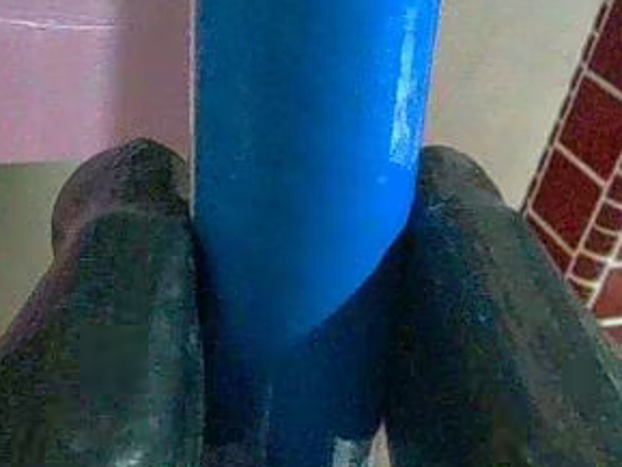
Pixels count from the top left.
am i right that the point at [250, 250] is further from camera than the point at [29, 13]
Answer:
no
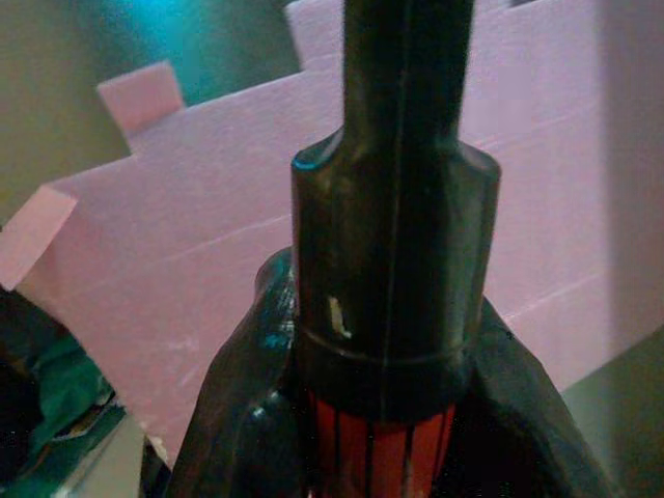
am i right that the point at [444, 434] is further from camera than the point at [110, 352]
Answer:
no
